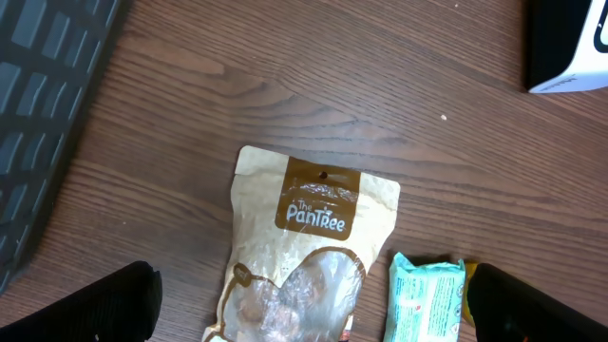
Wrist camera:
Operator: If paper is unrolled rightward across the image from beyond both, which of the packet at (427, 286) or the Pantree pouch at (315, 210) vanishes under it second?
Robot: the packet
Operator: Nudging the packet at (427, 286) so it sits further from the image's vertical centre line means moving it which way, right or left?
Robot: right
Operator: Trimming the picture strip by strip from its top, does the Pantree pouch at (315, 210) survive longer than the packet at (427, 286)?
Robot: no
